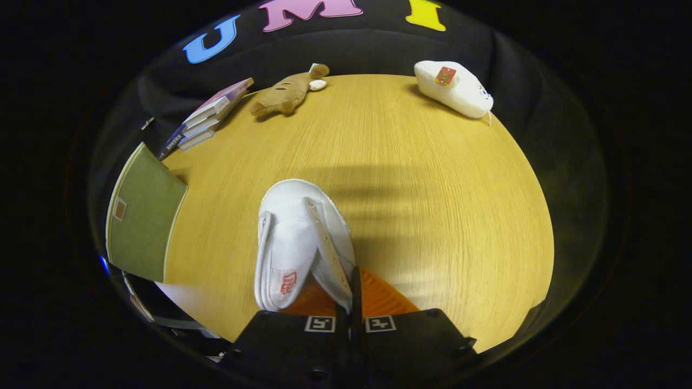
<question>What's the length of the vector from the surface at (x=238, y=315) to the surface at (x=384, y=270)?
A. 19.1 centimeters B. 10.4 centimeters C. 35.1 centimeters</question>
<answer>A. 19.1 centimeters</answer>
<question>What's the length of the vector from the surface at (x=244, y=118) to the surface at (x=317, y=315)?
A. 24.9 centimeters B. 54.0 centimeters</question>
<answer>B. 54.0 centimeters</answer>
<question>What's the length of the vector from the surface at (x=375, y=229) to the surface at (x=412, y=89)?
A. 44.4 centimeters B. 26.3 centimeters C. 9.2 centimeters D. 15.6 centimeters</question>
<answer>A. 44.4 centimeters</answer>
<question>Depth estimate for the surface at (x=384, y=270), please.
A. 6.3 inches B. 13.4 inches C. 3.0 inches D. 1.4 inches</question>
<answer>A. 6.3 inches</answer>
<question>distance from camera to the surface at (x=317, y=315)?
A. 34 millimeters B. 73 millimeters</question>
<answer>B. 73 millimeters</answer>
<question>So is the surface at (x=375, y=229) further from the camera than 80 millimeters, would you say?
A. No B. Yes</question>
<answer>B. Yes</answer>
